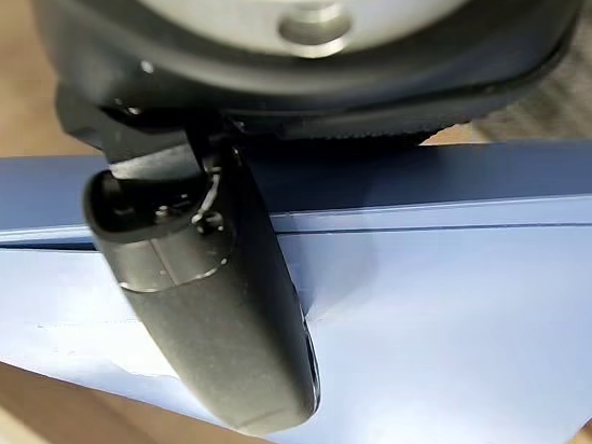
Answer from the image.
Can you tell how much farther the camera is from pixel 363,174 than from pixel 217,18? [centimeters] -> 4.9
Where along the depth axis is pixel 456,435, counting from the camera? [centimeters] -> 14.4
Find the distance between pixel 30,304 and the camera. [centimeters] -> 12.0
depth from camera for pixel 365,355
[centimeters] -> 11.8
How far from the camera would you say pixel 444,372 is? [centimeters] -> 11.7
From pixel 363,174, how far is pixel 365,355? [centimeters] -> 6.9
